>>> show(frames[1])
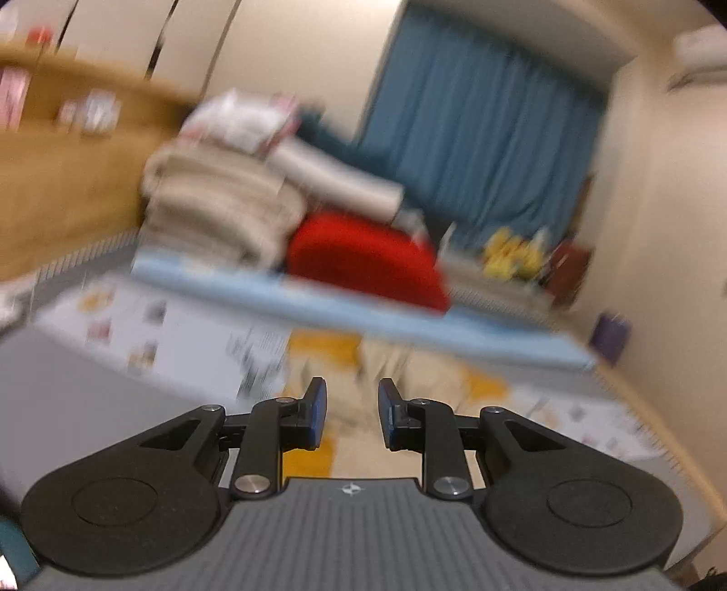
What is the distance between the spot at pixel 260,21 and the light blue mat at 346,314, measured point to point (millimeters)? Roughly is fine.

~1529 mm

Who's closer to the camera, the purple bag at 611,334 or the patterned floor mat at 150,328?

the patterned floor mat

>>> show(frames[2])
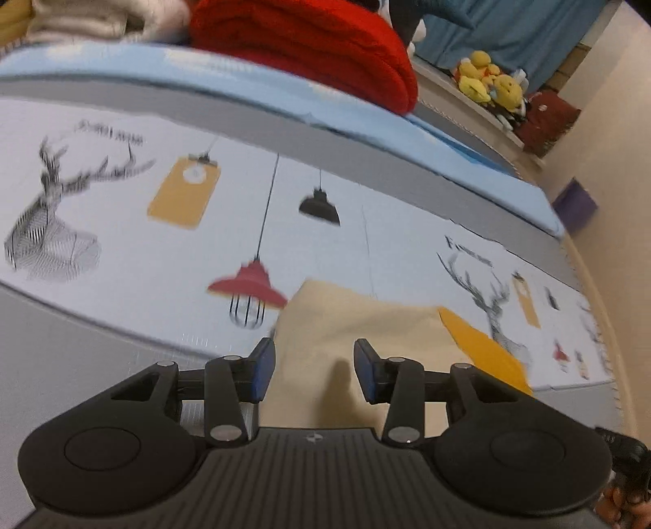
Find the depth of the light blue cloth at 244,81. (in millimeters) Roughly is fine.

~496 mm

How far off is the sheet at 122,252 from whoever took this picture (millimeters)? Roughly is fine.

~244 mm

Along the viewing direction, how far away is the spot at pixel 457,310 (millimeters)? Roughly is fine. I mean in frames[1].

~1399 mm

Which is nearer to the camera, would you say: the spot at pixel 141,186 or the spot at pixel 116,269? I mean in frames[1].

the spot at pixel 116,269

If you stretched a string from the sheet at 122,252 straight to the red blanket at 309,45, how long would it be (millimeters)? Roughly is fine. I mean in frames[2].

~559 mm

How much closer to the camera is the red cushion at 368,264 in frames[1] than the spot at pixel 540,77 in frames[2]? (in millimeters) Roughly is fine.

177 mm

